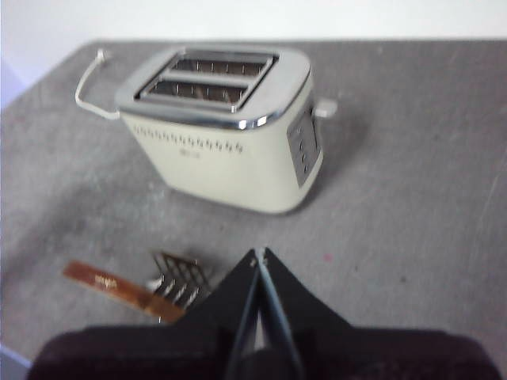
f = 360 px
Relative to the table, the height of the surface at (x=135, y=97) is 7.0 inches.
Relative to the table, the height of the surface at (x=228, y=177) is 3.4 inches.
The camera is 15.9 inches above the table.
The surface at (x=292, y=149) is 4.6 inches above the table.
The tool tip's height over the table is 11.5 inches.
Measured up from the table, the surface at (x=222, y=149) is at 5.4 inches.
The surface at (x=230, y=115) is 7.0 inches above the table.
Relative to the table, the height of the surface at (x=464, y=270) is 0.0 inches.
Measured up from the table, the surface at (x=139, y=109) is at 6.9 inches.
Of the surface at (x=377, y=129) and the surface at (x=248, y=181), the surface at (x=377, y=129) is lower.
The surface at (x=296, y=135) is 4.9 inches above the table.
